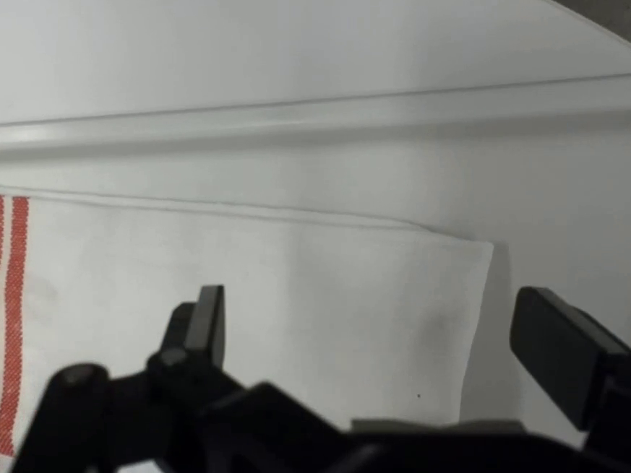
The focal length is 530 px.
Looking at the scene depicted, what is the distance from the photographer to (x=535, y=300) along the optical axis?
15.6 cm

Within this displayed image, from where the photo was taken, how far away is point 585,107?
0.666 feet

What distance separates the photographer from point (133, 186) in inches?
9.93

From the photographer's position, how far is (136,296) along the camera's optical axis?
0.828ft

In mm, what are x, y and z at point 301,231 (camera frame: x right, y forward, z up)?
(-6, 239, 2)

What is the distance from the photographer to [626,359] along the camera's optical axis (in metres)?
0.127

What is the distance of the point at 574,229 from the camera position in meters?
0.224

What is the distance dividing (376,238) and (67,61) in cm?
17.7

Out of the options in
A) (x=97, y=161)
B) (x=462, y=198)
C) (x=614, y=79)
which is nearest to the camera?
(x=614, y=79)

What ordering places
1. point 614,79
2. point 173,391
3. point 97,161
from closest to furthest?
point 173,391, point 614,79, point 97,161

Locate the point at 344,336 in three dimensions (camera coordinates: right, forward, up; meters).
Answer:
(0.013, 0.238, -0.045)

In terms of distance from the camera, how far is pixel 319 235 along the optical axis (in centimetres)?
23.7

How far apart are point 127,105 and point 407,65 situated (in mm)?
133

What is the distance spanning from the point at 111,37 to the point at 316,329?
0.173m

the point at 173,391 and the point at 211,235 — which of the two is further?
the point at 211,235

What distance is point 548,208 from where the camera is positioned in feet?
0.739

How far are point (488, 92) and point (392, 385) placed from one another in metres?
0.127

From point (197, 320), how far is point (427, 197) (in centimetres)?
13.2

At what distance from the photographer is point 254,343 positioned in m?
0.244

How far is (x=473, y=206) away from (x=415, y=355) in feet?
0.224

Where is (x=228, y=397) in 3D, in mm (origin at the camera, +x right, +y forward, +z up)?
(-16, 97, -30)

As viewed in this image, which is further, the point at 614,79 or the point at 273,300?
the point at 273,300

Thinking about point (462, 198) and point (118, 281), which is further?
point (118, 281)
